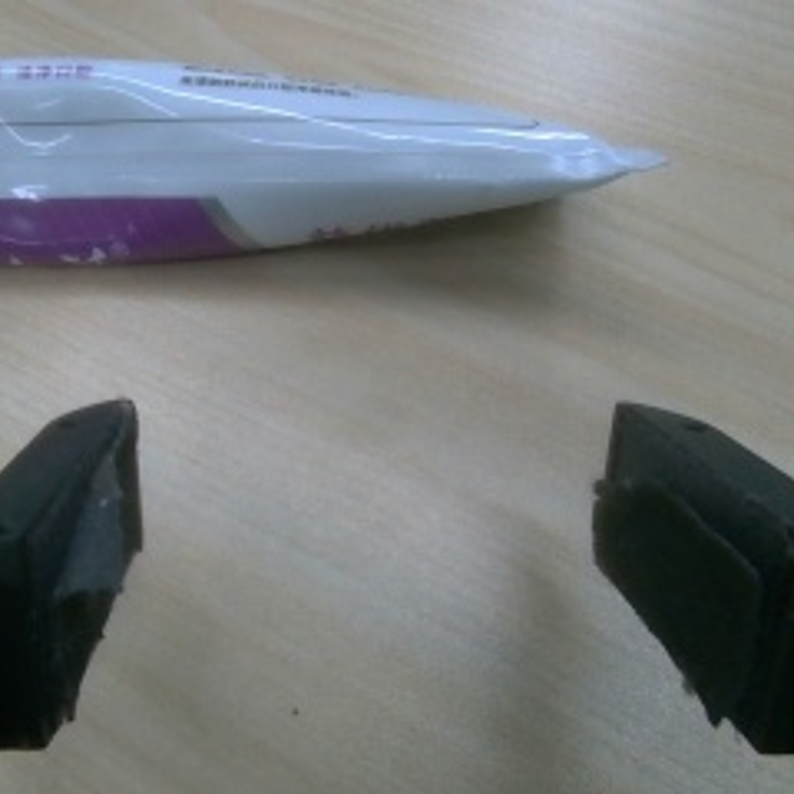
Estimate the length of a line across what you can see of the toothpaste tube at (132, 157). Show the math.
Real size ≈ 3.6 cm
Opposite edges: (132, 61), (132, 259)
Apparent size = 259 − 61 = 198 px
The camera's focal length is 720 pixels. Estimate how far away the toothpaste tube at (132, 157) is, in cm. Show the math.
Depth = focal length × real size / apparent size = 720 × 3.6 / 198 = 13.1 cm
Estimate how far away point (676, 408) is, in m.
0.133
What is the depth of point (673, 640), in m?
0.081
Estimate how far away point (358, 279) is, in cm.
14.6
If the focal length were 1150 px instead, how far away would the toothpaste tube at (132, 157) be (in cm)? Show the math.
Depth = focal length × real size / apparent size = 1150 × 3.6 / 198 = 20.9 cm
